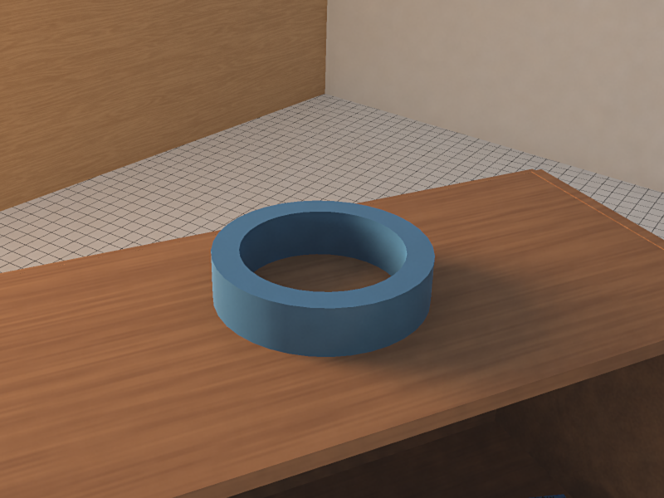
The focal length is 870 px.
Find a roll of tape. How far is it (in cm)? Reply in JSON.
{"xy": [314, 312], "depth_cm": 35.4}
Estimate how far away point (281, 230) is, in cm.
42.9
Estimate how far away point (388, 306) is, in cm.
36.2
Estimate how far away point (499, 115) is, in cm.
380.3
